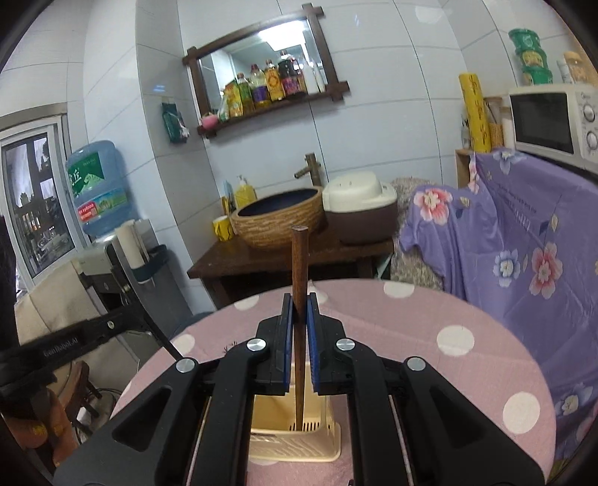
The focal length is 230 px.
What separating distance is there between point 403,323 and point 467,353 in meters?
0.138

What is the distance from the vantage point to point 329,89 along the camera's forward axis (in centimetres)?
83.7

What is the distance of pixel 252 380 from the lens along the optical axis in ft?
0.204

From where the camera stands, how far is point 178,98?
0.857 metres

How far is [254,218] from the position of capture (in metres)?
0.748

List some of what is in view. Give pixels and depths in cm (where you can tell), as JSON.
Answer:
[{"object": "purple flowered cloth", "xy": [523, 239]}, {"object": "brown wooden chopstick", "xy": [299, 269], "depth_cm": 10.8}]

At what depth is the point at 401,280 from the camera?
0.682 m

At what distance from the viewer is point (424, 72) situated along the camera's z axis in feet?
2.477

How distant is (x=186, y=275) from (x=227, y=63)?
1.088 meters

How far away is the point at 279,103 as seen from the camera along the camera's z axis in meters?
0.875

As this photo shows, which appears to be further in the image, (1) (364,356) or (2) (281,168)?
(2) (281,168)

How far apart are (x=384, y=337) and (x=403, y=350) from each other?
1.81 inches

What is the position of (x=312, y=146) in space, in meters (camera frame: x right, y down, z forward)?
(0.064, -0.449, 1.019)

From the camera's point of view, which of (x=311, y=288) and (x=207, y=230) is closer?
(x=311, y=288)

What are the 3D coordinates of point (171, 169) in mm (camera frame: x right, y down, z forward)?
(-542, -309, 837)

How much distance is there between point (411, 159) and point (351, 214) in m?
0.610

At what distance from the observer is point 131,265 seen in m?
0.696

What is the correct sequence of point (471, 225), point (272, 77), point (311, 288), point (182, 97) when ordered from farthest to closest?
point (182, 97), point (272, 77), point (471, 225), point (311, 288)
